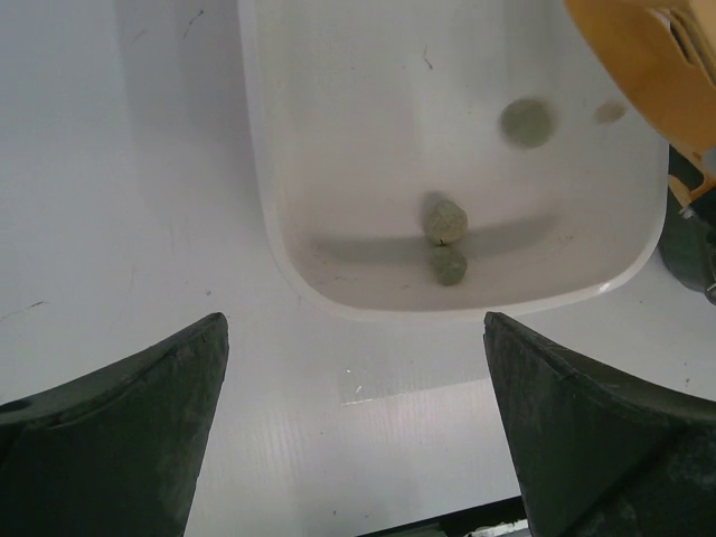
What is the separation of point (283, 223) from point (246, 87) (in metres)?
0.076

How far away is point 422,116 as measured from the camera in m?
0.336

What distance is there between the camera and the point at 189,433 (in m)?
0.115

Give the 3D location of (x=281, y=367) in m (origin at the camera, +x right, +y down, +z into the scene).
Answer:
(-0.060, 0.074, 0.328)

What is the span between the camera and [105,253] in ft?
0.977

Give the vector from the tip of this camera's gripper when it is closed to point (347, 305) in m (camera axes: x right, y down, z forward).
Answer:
(-0.006, 0.003, 0.106)

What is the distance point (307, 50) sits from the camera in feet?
1.033

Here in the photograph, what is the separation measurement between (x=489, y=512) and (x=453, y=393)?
117 mm

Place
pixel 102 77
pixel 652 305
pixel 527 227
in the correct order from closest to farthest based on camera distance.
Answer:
1. pixel 102 77
2. pixel 527 227
3. pixel 652 305

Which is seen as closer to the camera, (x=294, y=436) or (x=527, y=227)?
(x=294, y=436)

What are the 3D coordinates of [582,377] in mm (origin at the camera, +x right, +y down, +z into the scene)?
(45, 22, 89)

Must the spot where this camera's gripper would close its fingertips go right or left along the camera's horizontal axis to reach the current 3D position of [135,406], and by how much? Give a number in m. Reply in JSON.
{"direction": "left", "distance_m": 0.044}

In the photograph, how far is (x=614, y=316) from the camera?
1.274ft

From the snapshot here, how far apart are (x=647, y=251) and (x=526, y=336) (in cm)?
23.8

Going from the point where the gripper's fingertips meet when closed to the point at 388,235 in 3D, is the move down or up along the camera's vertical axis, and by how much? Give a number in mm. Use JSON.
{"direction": "up", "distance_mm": 45}

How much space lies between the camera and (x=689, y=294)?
0.403 metres

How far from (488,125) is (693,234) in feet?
0.592

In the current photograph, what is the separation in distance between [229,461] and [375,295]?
0.170m

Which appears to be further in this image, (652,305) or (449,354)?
(652,305)

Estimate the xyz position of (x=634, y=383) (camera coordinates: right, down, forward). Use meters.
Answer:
(0.055, 0.023, 0.086)

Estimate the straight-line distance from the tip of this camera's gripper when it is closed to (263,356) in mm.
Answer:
195

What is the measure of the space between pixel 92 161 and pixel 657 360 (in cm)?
49.7

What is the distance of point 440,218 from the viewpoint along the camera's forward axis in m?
0.328

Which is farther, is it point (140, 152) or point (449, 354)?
point (449, 354)

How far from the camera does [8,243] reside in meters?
0.286

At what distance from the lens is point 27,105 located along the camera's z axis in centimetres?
28.3

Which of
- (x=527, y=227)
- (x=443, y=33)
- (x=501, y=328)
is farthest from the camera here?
(x=527, y=227)
